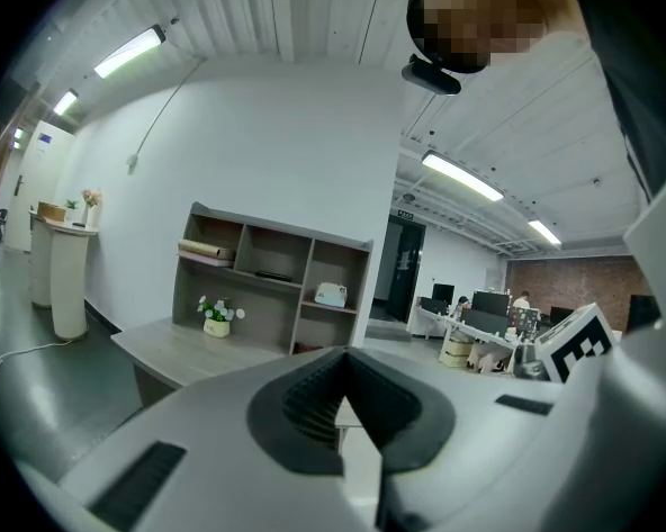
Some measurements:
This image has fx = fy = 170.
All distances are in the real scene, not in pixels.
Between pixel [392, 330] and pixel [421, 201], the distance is 2.7 meters.
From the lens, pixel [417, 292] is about 3.4 meters away.
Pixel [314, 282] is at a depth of 0.8 meters.
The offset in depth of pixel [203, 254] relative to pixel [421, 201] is -2.4 meters.
